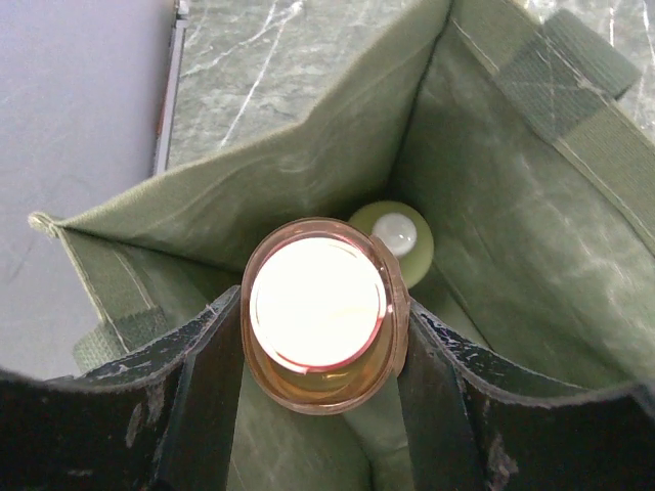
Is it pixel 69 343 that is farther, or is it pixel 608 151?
pixel 69 343

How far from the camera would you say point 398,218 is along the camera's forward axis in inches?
10.70

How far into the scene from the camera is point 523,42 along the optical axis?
6.27 inches

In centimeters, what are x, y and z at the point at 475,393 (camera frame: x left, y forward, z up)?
(-2.6, 7.0, -2.5)

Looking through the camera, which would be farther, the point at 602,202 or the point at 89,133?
the point at 89,133

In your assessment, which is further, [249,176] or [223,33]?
[223,33]

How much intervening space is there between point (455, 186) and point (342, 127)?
123 millimetres

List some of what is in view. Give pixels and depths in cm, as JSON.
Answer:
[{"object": "small green bottle", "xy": [395, 237], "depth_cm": 26.8}, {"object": "canvas bag", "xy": [512, 235], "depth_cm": 24.1}, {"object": "orange bottle", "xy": [320, 327], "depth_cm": 12.0}]

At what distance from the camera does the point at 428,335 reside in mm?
104

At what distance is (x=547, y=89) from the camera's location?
16.1 centimetres

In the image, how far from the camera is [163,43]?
0.508 meters

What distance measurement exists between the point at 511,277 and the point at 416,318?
0.615 ft

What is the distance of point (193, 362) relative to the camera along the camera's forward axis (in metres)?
0.084

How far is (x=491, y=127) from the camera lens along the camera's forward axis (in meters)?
0.206

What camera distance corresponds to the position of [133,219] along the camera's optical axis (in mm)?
158

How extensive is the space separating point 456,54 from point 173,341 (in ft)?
0.592

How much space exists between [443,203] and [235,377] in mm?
239

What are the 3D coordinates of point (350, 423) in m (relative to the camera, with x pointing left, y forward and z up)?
(-0.025, 0.409, -0.180)
